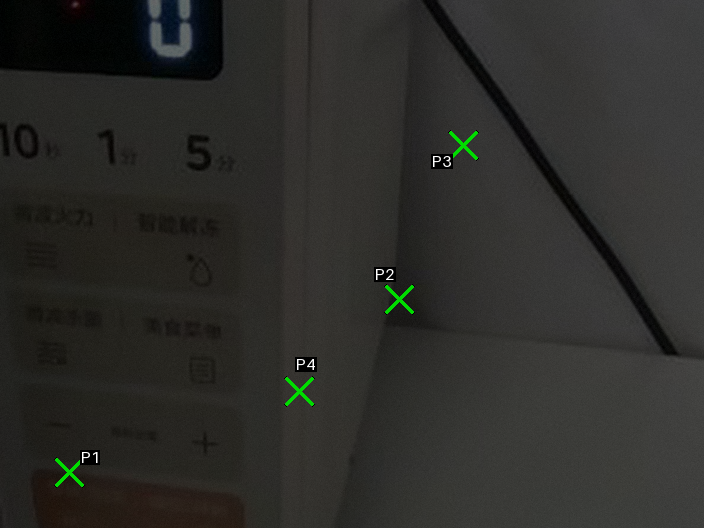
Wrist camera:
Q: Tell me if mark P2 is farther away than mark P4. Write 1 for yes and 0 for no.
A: 1
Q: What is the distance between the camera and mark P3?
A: Around 49.7cm.
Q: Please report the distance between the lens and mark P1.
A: Roughly 24.3cm from the viewpoint.
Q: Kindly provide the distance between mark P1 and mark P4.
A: 6.8cm
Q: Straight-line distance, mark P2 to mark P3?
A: ~10.1cm
